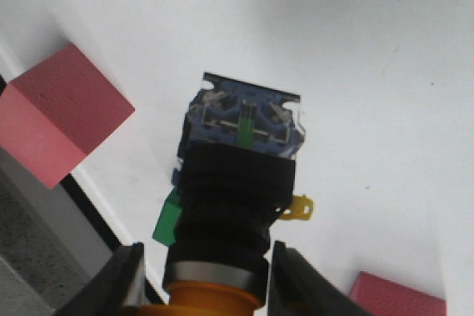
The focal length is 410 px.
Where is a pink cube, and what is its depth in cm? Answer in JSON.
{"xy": [56, 112], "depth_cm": 24.6}
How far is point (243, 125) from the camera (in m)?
0.119
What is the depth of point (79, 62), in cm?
27.0
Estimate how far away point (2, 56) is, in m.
0.305
